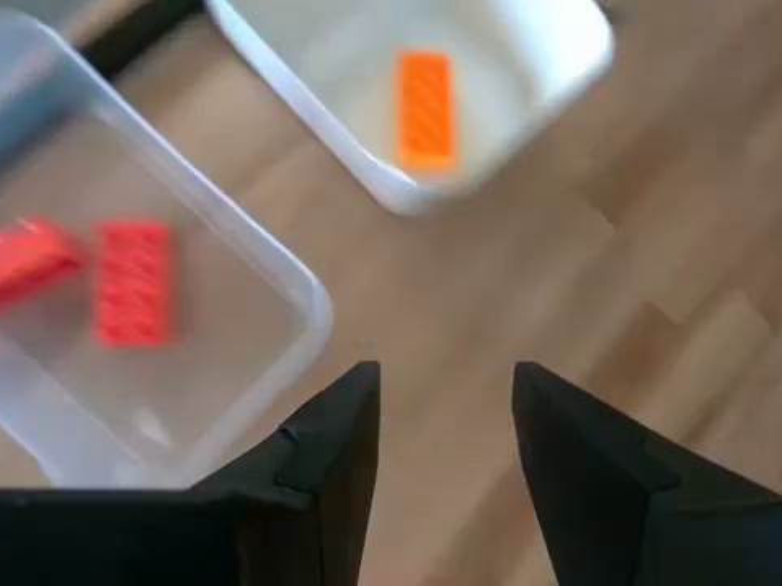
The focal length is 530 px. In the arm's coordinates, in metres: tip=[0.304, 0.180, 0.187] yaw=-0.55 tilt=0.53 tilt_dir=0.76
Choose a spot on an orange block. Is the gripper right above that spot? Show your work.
Orange block: pixel (426, 147)
Spot straight below the gripper: (376, 387)
Gap right in the picture ≈ 0.025 m
Gap up in the picture ≈ 0.133 m
Picture right, in the arm's axes = (cos(yaw), sin(yaw)) = (cos(-0.55), sin(-0.55)) = (0.853, -0.523)
Picture up, in the arm's axes = (-sin(yaw), cos(yaw)) = (0.523, 0.853)
Move = gap right × picture right + gap up × picture up = 0.025 × (0.853, -0.523) + 0.133 × (0.523, 0.853) = (0.091, 0.100) m
New position = tip + move = (0.304, 0.180) + (0.091, 0.100) = (0.395, 0.280) m
Distance to move = √(0.091² + 0.100²) = 0.135 m
Lined up (within 0.02 m)? 0.135 ≥ 0.02, so no
